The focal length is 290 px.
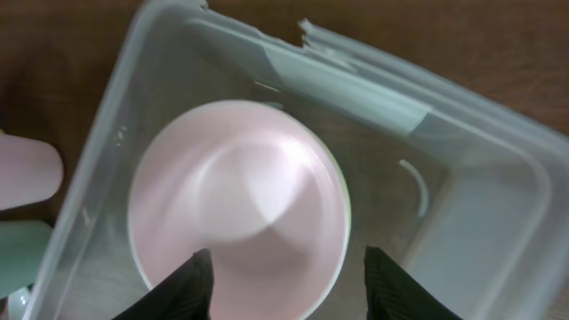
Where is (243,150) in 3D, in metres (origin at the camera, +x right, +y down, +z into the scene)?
(-0.023, -0.005, 0.173)

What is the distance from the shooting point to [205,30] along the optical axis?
0.777 ft

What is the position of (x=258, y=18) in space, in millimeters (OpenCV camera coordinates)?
(-18, -110, 224)

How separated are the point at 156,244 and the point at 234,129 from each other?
86mm

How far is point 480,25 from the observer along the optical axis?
0.591 feet

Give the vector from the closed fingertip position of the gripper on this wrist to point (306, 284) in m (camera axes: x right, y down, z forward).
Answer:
(0.013, 0.033, 0.060)

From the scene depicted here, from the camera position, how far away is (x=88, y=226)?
27.0cm

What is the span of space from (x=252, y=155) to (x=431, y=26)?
0.145m

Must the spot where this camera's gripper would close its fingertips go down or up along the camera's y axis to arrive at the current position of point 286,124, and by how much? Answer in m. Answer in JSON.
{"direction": "up", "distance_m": 0.052}

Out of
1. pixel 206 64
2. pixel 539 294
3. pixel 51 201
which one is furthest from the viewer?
pixel 51 201

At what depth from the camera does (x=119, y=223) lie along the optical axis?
259 millimetres

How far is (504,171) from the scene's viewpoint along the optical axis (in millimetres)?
176

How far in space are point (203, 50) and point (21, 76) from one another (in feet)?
0.711

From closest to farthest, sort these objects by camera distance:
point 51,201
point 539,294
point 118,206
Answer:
point 539,294, point 118,206, point 51,201

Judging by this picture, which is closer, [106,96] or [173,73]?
[173,73]

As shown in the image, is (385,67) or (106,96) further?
(106,96)

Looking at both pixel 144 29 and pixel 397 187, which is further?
pixel 144 29

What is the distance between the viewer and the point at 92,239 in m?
0.268

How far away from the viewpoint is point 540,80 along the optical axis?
0.171 metres

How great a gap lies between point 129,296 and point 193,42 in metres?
0.230

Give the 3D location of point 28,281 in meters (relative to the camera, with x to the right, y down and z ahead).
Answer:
(-0.229, 0.111, 0.258)

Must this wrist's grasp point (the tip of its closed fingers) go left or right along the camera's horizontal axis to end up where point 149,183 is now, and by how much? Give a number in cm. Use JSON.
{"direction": "left", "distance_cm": 7.7}

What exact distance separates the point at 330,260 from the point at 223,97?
149 mm

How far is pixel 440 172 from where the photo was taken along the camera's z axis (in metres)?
0.186

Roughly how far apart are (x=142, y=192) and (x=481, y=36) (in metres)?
0.228

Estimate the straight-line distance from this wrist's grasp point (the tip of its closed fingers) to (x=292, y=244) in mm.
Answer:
87

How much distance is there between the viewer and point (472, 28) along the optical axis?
0.182m
